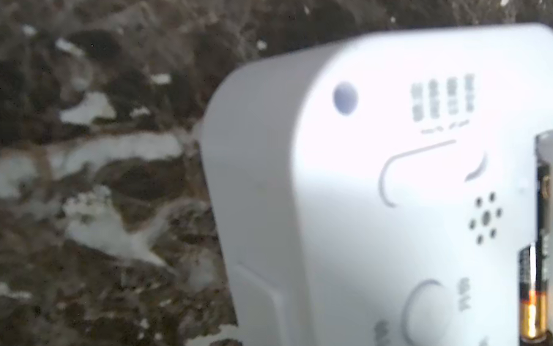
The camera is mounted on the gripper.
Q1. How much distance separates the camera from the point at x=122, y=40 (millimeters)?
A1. That's 92 mm.

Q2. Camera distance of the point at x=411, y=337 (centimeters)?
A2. The camera is 6.8 cm from the point at x=411, y=337.

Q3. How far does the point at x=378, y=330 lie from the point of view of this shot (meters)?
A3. Its depth is about 0.064 m.

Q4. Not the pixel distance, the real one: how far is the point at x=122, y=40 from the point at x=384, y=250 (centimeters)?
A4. Best guess: 6.4 cm.

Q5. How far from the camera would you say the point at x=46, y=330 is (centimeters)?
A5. Estimated at 8.8 cm.

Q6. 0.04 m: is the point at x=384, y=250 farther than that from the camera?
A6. yep

